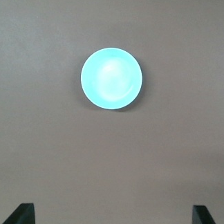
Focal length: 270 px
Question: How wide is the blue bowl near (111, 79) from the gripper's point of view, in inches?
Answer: 4.9in, roughly.

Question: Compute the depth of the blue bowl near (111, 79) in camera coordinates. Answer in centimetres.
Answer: It's about 55.8cm away.

